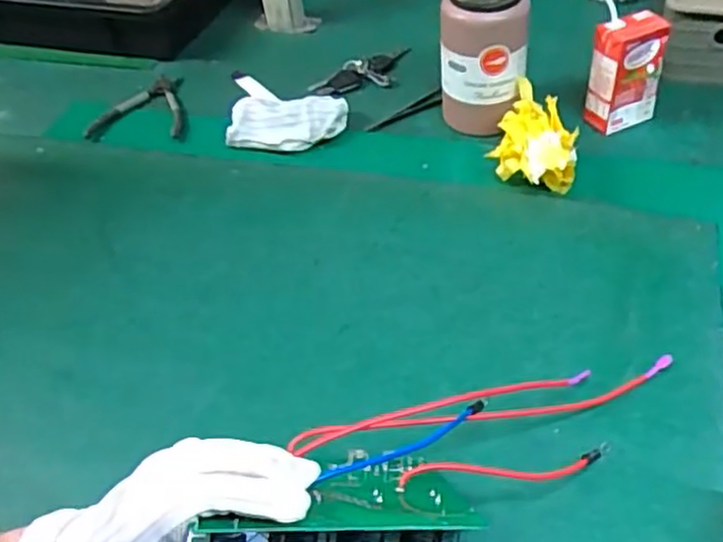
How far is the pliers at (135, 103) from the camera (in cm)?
83.2
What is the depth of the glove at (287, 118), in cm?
80.8
